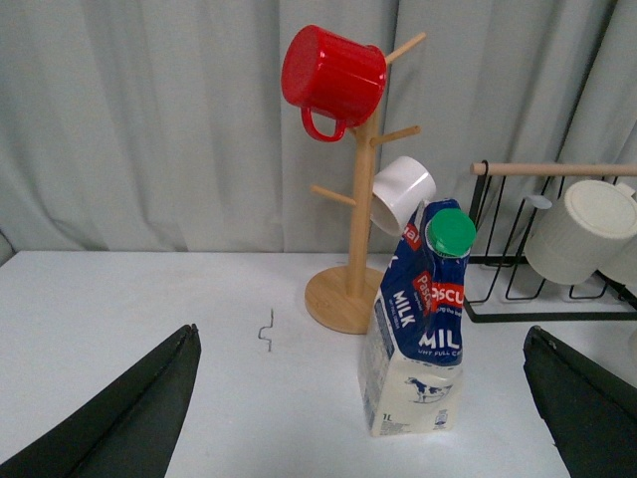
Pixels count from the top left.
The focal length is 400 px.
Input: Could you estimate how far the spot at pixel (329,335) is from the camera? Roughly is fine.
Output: 18 inches.
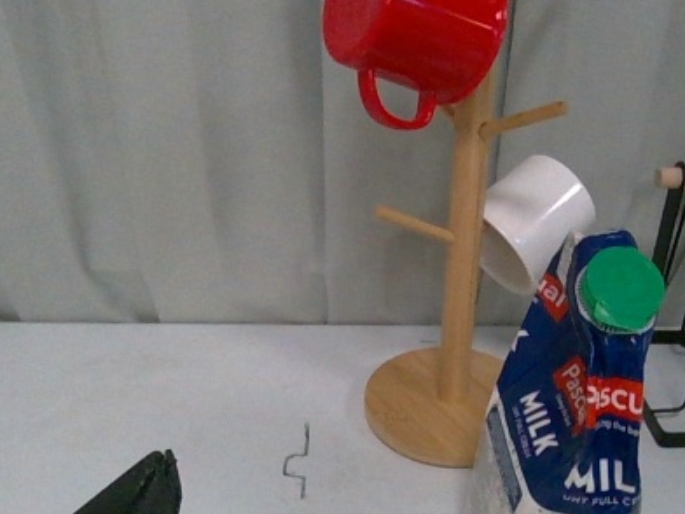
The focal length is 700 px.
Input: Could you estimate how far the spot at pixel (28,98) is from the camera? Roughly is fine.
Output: 19 inches.
